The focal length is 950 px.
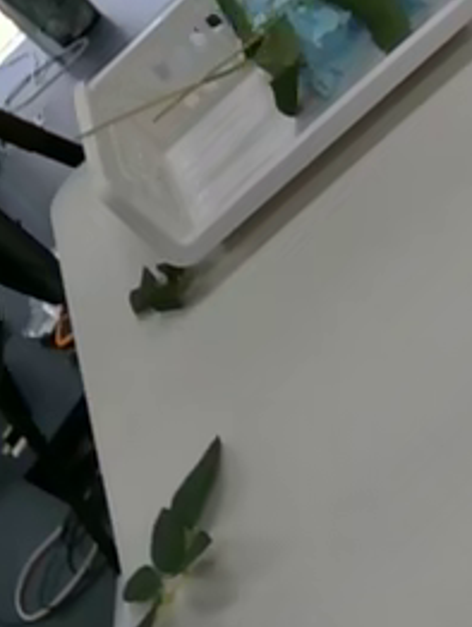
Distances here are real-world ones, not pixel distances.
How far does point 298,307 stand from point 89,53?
353.5 centimetres

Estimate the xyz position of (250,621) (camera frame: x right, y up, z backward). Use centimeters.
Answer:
(1.0, -18.5, -58.4)

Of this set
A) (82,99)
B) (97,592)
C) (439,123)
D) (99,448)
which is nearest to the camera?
(439,123)

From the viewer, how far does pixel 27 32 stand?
4.223m

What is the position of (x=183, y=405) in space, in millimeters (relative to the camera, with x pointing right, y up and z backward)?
(-40, -72, -758)

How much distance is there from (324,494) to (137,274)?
401 millimetres

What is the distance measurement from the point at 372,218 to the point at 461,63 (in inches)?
6.34

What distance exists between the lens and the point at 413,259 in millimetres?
664

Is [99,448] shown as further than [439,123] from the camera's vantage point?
Yes

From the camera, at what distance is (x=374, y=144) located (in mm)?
776

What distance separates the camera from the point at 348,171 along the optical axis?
783 millimetres

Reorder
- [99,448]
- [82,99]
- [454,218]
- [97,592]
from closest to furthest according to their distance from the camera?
[454,218] → [99,448] → [82,99] → [97,592]

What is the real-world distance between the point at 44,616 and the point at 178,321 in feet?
4.570

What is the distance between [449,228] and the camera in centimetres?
65.5

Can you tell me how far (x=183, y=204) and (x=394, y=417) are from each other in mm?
391

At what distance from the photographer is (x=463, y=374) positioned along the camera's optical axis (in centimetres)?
57.2

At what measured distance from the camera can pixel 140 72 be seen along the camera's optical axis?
97.4 cm

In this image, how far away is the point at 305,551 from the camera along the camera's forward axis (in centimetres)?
58.3

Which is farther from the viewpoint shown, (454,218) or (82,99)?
(82,99)

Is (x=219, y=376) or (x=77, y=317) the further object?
(x=77, y=317)

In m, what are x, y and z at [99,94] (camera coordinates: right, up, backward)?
(-0.136, 0.221, -0.951)

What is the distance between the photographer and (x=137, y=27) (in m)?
3.816

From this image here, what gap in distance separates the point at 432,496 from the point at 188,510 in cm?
19.9
